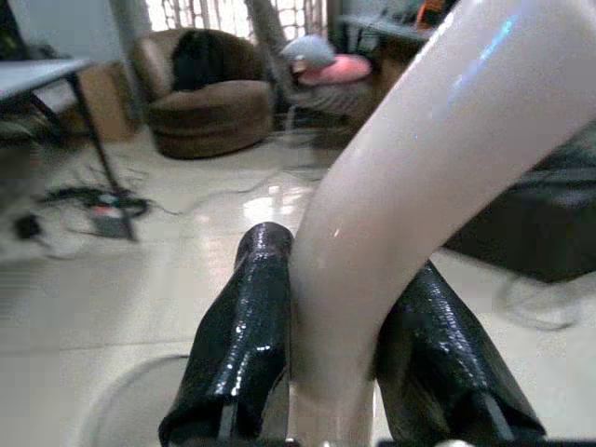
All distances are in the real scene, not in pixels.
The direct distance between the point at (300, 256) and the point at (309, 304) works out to one centimetre.
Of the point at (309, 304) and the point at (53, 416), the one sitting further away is the point at (53, 416).
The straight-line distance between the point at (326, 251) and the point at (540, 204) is one hundred nine centimetres.
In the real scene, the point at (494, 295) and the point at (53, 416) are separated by one hundred thirteen centimetres, point to point.
